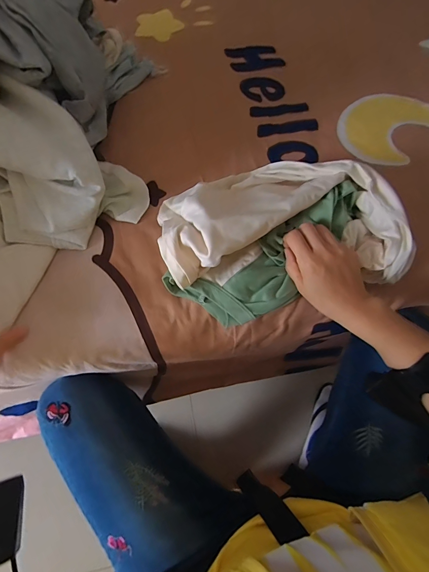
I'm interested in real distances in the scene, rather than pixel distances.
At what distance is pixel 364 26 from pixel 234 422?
1.02 m

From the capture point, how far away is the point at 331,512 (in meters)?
0.38

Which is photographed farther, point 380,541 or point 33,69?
point 33,69

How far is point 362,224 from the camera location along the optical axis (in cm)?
43.8

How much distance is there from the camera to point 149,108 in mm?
582

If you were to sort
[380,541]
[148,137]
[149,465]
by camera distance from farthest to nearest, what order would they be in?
1. [148,137]
2. [149,465]
3. [380,541]

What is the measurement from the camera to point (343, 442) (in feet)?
1.60

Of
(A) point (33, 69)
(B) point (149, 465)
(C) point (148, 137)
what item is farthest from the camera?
(C) point (148, 137)

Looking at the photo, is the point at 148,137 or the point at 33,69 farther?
the point at 148,137

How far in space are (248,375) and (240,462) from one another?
0.31m

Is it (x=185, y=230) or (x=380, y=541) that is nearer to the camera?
(x=380, y=541)

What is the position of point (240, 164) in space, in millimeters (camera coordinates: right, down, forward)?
(41, -196, 515)

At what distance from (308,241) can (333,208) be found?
61 millimetres

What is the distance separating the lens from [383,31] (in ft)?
2.38

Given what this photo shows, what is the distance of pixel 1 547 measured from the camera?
12.18 inches

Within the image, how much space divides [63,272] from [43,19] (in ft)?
1.04

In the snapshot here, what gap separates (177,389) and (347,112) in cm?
59.5

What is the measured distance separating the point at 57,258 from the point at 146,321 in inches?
6.17

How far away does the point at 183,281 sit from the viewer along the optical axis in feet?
1.30

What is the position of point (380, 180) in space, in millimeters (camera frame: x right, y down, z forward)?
(218, -138, 420)

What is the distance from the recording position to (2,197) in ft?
1.40

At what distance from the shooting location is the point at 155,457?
0.46 metres

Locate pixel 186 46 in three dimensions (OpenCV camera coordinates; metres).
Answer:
(-0.057, -0.491, 0.657)
